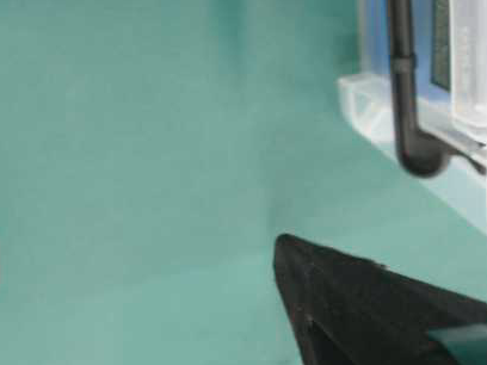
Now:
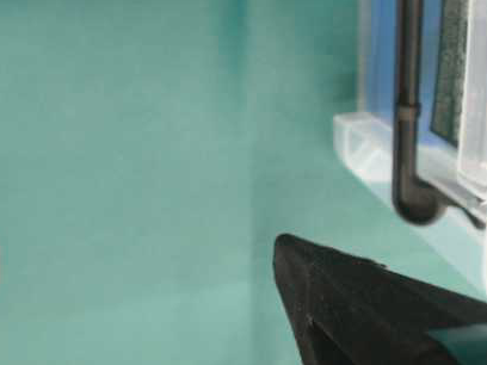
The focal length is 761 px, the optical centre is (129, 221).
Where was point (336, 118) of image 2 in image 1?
[340, 80]
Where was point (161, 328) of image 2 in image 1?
[183, 305]
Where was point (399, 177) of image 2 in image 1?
[401, 130]
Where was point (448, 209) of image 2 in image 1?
[452, 158]
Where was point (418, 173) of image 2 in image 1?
[420, 125]
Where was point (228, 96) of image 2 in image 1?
[230, 67]
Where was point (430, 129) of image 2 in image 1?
[430, 81]
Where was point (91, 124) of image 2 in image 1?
[95, 106]
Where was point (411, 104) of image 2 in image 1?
[406, 55]
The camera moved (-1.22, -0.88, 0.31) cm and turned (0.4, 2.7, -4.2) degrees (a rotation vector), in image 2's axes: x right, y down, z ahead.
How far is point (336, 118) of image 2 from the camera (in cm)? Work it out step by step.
In image 1: (340, 80)
Lens distortion: small
Corrected for the turn = (340, 80) rotated by (-0.4, -2.7, 4.2) degrees = (311, 101)
Parallax in x = 311 - 336 = -25 px
Pixels from centre = 311 - 129 = 182 px
Depth = (focal length × move right - pixels from centre × move ahead) / parallax = (761 × (-1.22) - 182 × 0.31) / (-25) = (-928.42 - 56.42) / (-25) = -984.84 / (-25) = 39.4 cm
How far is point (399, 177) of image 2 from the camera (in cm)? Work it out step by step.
In image 1: (401, 130)
Lens distortion: small
Corrected for the turn = (401, 130) rotated by (-0.4, -2.7, 4.2) degrees = (367, 155)
Parallax in x = 367 - 399 = -32 px
Pixels from centre = 367 - 129 = 238 px
Depth = (focal length × move right - pixels from centre × move ahead) / parallax = (761 × (-1.22) - 238 × 0.31) / (-32) = (-928.42 - 73.78) / (-32) = -1002.2 / (-32) = 31.3 cm
